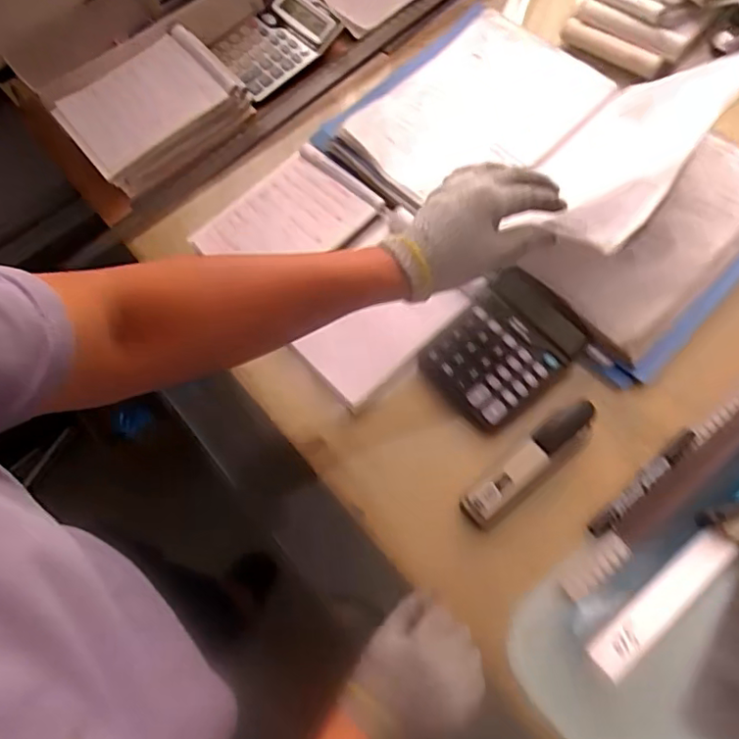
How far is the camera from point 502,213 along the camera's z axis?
1.509 ft

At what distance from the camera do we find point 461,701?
1.499 feet

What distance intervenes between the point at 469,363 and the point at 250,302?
0.849 feet

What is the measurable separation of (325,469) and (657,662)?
0.339 m

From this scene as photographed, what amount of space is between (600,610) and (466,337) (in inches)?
10.96

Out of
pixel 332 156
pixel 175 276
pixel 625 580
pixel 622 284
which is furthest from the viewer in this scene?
pixel 332 156

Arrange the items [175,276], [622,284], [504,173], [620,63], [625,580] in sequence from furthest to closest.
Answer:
[620,63], [622,284], [625,580], [504,173], [175,276]

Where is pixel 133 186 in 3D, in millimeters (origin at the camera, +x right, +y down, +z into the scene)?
(-283, -219, 711)

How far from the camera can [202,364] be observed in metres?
0.428

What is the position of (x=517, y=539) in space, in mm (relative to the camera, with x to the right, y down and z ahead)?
(154, 176, 615)

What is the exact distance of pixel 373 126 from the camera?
2.311 feet

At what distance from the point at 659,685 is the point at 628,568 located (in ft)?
0.309

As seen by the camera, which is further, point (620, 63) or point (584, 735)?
point (620, 63)

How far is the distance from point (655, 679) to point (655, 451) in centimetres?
20.4

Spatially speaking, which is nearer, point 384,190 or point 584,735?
point 584,735

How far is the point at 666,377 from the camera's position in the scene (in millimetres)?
597

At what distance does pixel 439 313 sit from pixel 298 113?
0.358 m

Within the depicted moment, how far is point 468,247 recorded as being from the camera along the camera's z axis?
45.8cm

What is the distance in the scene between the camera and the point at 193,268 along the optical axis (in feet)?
1.315

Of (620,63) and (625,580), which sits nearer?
(625,580)

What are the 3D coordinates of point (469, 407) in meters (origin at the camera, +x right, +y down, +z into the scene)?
(0.101, 0.038, 0.596)

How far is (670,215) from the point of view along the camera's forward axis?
2.108ft

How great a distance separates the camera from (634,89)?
0.704 metres
